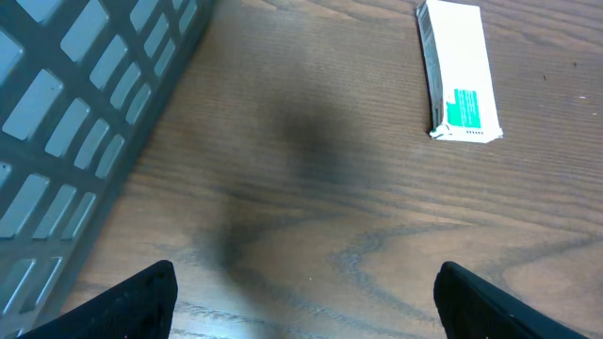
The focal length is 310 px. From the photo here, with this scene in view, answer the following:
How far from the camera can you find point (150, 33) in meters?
0.168

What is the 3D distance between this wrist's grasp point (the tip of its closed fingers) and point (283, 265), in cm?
12.5

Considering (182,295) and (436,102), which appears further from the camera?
(436,102)

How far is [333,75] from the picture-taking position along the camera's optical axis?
0.260 meters

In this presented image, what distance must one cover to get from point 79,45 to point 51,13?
1.7 centimetres

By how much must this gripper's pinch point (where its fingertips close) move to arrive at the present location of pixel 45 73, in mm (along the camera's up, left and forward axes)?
(69, 94, 16)

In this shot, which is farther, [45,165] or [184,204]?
[184,204]

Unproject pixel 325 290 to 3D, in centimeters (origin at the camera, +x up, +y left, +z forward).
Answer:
(-8.4, -1.5, 21.3)

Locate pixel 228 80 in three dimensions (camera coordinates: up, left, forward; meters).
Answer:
(0.073, 0.061, 0.248)

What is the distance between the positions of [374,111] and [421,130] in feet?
0.139

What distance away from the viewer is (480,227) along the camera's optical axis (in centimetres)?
23.8

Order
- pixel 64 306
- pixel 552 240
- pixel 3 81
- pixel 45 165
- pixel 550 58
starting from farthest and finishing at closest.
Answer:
pixel 550 58, pixel 552 240, pixel 64 306, pixel 45 165, pixel 3 81

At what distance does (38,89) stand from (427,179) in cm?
23.9

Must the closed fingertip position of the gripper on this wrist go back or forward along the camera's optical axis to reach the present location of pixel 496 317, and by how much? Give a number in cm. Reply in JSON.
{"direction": "back", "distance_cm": 2.9}

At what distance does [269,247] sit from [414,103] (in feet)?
0.553

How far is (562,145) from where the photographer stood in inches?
10.42

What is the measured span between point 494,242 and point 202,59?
27.4cm

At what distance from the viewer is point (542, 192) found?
25.1 centimetres

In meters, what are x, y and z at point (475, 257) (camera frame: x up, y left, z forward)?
(-0.066, -0.130, 0.231)

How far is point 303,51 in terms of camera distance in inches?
10.38

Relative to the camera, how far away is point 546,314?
0.735 feet

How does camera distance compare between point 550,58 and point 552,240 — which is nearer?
point 552,240

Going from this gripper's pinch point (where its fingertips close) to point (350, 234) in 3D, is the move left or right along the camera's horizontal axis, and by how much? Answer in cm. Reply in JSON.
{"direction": "right", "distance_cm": 3.6}

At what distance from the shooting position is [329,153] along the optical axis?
0.788ft

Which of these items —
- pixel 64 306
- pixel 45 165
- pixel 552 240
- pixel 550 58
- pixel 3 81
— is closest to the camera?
pixel 3 81

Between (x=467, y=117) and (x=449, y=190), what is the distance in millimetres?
59

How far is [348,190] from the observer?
0.234m
